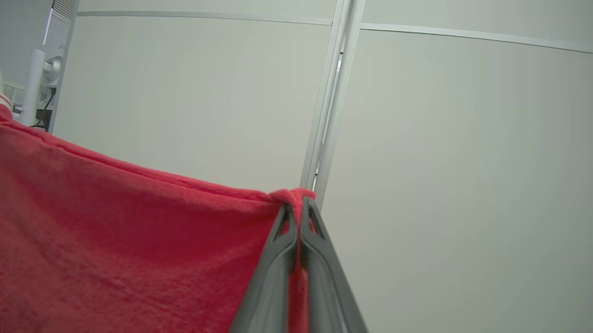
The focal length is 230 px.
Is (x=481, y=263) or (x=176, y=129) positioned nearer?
(x=481, y=263)

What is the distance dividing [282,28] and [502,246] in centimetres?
82.5

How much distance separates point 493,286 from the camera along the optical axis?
1.724ft

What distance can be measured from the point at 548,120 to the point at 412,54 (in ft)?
1.21

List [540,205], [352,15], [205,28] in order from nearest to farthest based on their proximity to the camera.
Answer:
[540,205] < [352,15] < [205,28]

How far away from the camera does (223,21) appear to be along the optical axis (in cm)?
71.1

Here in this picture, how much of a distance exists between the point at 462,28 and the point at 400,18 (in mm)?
161

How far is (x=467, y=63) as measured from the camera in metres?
0.57

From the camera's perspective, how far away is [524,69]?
0.54 meters

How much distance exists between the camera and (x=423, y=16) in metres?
0.60

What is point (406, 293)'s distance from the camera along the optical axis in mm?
574

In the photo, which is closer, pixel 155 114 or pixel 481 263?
pixel 481 263

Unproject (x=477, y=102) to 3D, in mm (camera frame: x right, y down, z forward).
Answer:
(465, -206, 563)

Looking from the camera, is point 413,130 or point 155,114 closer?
point 413,130

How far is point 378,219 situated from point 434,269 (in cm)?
18.0

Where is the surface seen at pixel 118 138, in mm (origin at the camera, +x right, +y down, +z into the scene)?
(-629, -164, 810)

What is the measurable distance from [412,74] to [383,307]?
62.3 cm

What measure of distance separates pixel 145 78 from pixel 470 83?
99.6 centimetres

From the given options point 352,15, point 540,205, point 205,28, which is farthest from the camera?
point 205,28

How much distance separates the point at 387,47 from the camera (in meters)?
0.63

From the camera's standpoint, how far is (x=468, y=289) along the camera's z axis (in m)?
0.54

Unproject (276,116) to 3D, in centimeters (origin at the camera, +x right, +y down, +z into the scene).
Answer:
(-5.3, -19.9, 67.1)

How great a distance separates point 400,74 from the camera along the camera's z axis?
2.013 ft
